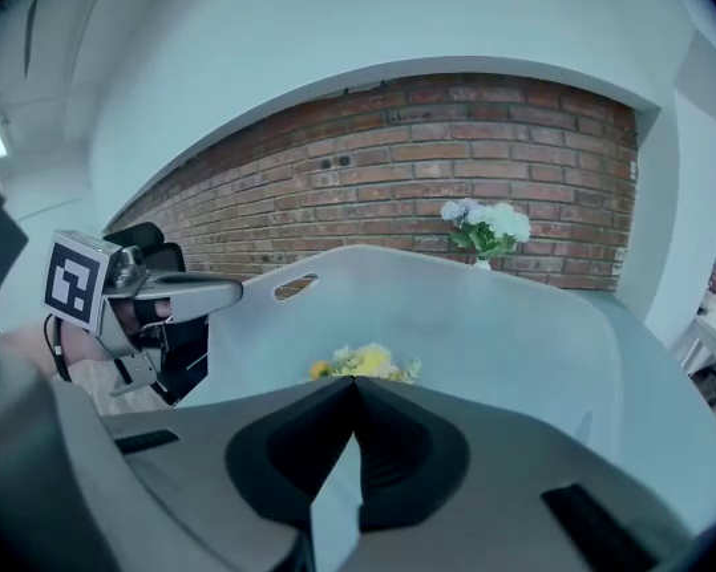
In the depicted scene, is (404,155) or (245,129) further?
(245,129)

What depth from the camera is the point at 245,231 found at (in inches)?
33.91

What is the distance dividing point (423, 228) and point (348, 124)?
42.0cm

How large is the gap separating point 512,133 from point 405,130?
31.6cm

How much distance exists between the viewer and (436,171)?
52.1cm

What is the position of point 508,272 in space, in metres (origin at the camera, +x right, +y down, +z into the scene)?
(0.503, -0.038, 0.580)

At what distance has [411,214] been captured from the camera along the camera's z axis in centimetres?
60.4

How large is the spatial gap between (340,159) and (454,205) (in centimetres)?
39.5

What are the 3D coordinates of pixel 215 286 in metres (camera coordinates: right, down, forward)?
(-0.144, 0.002, 0.179)

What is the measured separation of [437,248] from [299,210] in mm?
527

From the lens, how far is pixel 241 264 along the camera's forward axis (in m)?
0.97

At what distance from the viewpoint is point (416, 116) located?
0.46 meters

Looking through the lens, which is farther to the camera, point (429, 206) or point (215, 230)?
point (215, 230)

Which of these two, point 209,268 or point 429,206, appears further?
point 209,268

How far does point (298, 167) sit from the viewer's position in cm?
64.4

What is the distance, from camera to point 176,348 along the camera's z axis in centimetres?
82.4

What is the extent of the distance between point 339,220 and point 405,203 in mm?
241

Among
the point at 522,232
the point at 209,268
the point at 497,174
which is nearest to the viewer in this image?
the point at 522,232

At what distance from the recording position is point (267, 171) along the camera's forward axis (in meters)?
0.69

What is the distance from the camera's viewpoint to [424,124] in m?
0.47

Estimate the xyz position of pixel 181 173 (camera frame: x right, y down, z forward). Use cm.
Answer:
(-104.7, -64.9, 84.1)

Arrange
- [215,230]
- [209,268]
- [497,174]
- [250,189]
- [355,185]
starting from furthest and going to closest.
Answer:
[209,268], [215,230], [250,189], [355,185], [497,174]

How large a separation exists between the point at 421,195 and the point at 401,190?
2.54 inches
